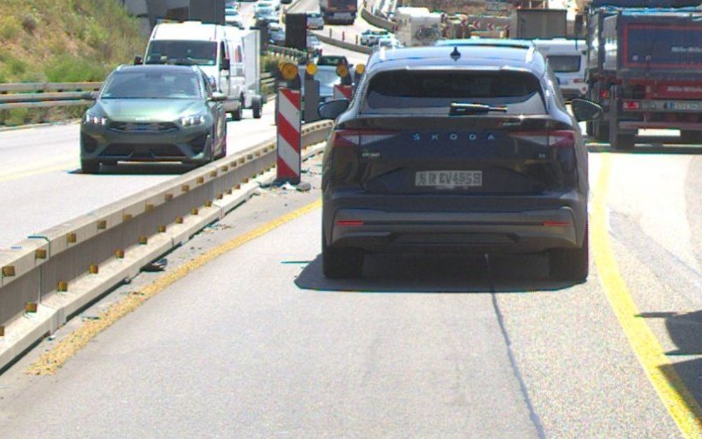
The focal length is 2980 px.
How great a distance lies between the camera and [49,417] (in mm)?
12692

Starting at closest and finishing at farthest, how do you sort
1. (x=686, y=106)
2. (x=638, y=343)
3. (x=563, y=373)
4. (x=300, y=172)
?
(x=563, y=373) < (x=638, y=343) < (x=300, y=172) < (x=686, y=106)

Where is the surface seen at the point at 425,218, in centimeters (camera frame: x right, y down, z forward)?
(48, -1, 1911)

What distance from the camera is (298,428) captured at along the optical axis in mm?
12512

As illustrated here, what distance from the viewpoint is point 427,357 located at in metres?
15.3

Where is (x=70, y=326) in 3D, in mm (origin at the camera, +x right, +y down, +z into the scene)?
(-1484, 559, 15929)

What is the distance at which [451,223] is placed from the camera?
1899 centimetres

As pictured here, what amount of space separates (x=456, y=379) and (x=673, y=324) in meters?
3.46

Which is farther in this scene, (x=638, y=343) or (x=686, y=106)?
(x=686, y=106)

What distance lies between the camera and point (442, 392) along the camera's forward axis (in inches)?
539

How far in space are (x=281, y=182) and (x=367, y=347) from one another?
18556mm

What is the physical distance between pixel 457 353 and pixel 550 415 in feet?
8.67

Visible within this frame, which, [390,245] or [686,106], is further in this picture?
[686,106]

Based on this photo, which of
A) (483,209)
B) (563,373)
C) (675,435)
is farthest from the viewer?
(483,209)

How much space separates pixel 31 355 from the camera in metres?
14.4

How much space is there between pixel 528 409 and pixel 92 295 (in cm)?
455

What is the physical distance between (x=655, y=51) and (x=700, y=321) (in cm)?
3439

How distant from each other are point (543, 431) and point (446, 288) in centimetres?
782

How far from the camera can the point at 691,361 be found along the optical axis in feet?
50.0

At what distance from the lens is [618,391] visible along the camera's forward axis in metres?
13.8

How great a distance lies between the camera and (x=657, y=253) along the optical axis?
78.3 feet

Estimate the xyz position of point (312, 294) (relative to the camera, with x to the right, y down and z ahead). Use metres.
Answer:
(-0.25, 0.48, 19.40)

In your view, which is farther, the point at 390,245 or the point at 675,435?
the point at 390,245
